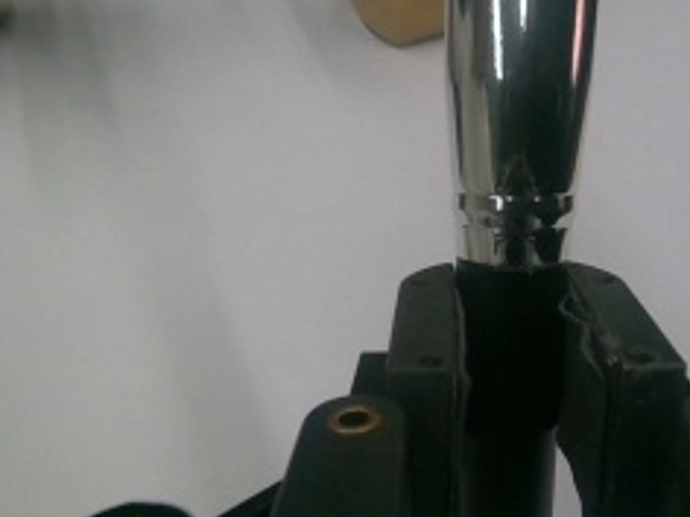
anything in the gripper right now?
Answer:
Yes, it appears to be holding a long object by its black section, just below a shiny chrome part.
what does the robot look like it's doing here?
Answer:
It seems to be gripping and holding up a long object over a pale surface.
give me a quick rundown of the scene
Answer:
Black gripper jaws come in from the lower right, around a long object with a black lower part and a shiny chrome upper part. The background is a plain pale grey-white surface with soft shadows. Part of a tan, rounded object shows at the top edge.
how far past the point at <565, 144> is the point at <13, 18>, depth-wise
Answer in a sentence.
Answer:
The distance from the camera to the point at <13, 18> minus the distance to the point at <565, 144> comes out to 32 cm.
